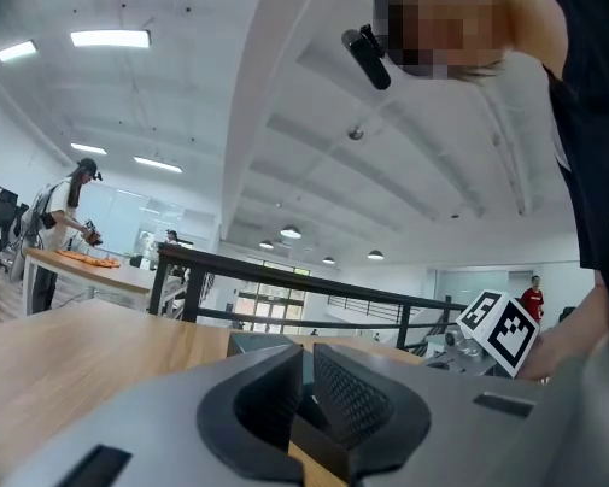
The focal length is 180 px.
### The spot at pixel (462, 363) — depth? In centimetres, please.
14.4 centimetres, roughly.

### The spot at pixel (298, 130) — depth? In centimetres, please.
322.9 centimetres, roughly.

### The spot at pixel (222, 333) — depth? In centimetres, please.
54.9 centimetres, roughly.

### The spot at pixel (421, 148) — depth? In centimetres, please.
264.3 centimetres, roughly.

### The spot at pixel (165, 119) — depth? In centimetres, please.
303.4 centimetres, roughly.

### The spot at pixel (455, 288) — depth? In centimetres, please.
520.8 centimetres, roughly.

